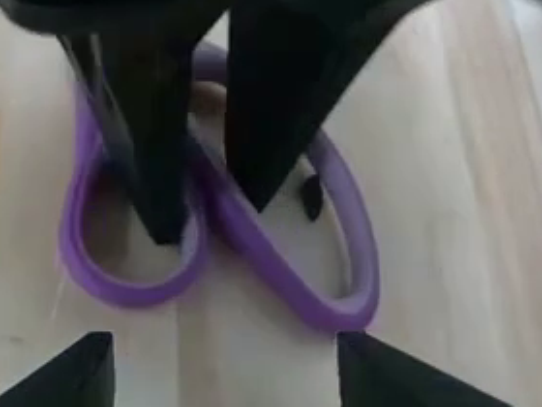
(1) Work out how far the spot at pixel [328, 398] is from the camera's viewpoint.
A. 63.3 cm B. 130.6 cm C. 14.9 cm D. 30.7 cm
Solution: C
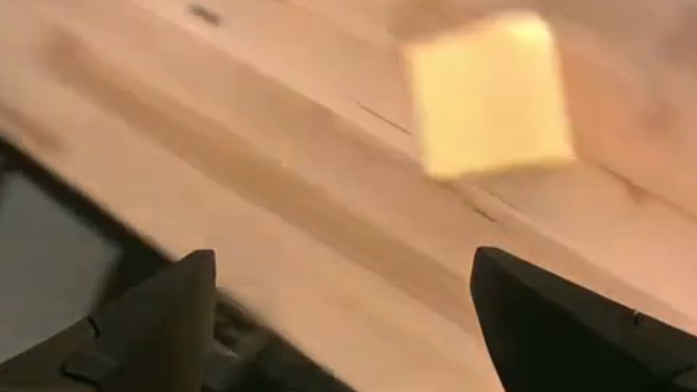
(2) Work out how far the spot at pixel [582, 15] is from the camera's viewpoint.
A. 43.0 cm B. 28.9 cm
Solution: B
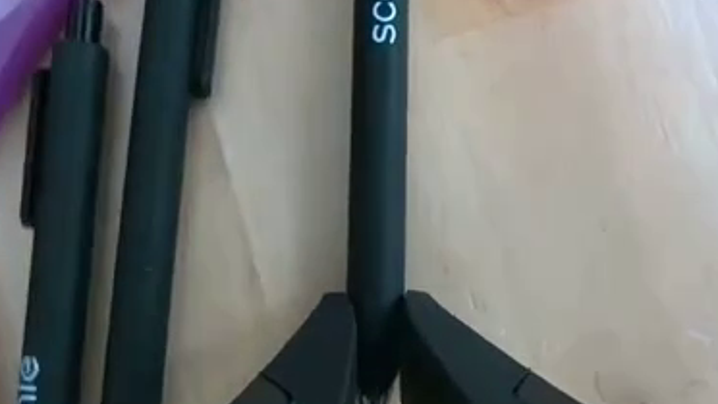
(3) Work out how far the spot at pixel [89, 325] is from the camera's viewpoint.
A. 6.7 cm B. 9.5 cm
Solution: B
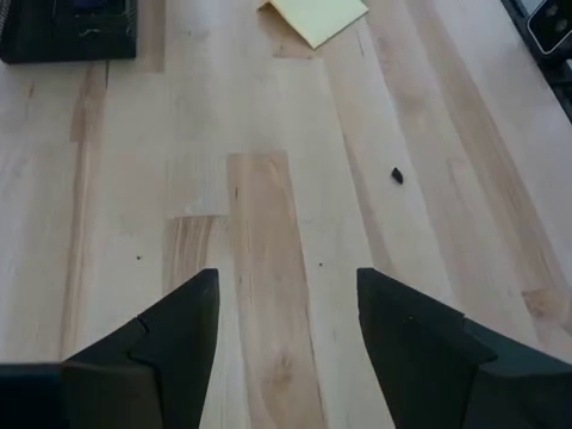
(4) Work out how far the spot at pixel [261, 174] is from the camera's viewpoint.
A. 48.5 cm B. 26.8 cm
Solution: B
